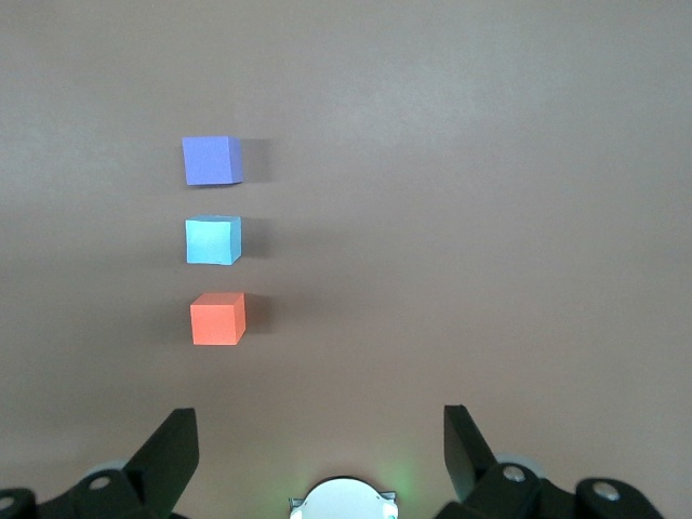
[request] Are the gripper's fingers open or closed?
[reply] Wide open
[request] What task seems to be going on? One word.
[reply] Picking
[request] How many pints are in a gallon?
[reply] There are 8 pints in a gallon.
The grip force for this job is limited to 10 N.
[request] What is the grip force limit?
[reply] 10 N
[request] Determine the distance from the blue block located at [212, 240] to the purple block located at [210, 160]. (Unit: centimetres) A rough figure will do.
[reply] Roughly 10 cm
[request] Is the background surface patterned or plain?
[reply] It is a plain grey-brown surface with no printed pattern.
